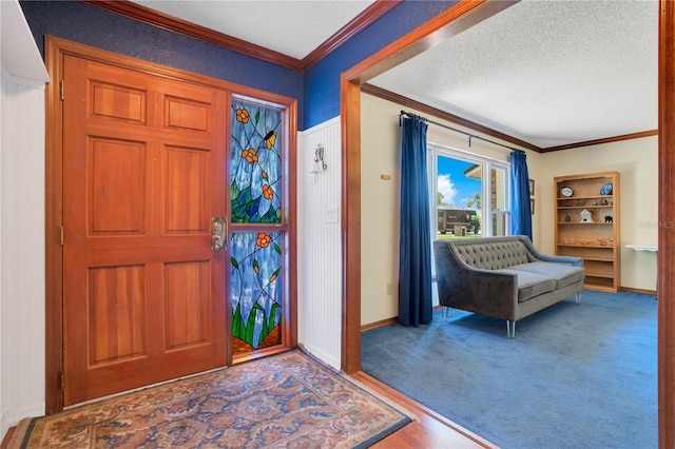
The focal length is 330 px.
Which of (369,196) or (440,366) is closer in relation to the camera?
(440,366)

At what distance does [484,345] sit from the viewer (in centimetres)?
307

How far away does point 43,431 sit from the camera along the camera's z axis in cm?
172

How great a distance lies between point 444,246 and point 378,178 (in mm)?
1103

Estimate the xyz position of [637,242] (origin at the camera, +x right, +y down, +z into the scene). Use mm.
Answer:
(4850, 298, 5324)

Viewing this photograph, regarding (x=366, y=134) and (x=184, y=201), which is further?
(x=366, y=134)

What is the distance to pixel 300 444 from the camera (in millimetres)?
1628

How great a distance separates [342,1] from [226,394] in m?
2.57

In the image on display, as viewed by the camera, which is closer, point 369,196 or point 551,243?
point 369,196

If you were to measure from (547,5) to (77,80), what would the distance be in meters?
3.00

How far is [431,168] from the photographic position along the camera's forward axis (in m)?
4.29

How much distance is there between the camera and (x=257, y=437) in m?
1.68

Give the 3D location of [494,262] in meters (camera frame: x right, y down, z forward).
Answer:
(2.06, 0.51, 4.32)

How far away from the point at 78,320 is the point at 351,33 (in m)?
2.54

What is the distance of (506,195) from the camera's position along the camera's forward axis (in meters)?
5.57

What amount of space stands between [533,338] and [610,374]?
30.5 inches

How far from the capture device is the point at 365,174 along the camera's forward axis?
3529 millimetres

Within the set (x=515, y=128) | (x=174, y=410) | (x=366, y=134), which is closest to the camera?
(x=174, y=410)

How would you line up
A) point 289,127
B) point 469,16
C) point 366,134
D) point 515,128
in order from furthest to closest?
point 515,128 → point 366,134 → point 289,127 → point 469,16

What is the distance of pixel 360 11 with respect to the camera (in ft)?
6.97

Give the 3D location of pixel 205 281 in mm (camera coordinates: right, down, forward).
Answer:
(-955, 415, 2377)

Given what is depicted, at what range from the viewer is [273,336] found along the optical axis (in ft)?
9.27

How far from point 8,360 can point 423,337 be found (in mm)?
3030
